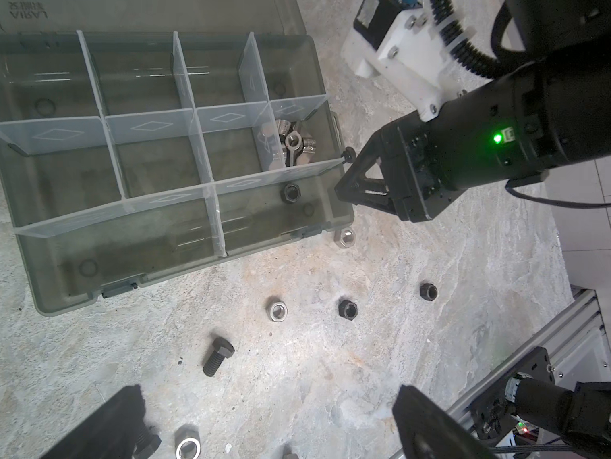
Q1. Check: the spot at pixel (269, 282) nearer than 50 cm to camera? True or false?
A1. True

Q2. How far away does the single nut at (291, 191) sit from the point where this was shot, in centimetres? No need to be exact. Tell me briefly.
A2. 33 cm or so.

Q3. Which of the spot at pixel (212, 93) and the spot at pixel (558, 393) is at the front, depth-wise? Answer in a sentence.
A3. The spot at pixel (212, 93) is in front.

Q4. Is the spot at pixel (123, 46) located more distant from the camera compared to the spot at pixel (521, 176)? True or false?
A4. True

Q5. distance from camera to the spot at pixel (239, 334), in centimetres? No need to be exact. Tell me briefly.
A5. Depth: 29 cm.

